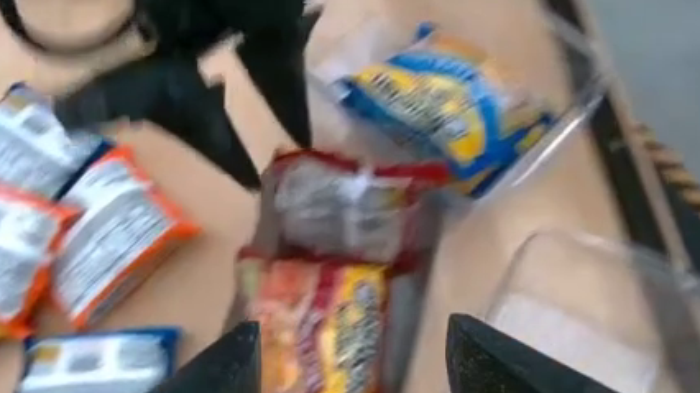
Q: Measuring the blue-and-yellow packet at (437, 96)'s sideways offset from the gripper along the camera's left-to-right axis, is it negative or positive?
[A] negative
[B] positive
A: B
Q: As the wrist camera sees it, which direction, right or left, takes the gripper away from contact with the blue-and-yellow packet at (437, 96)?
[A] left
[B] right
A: A
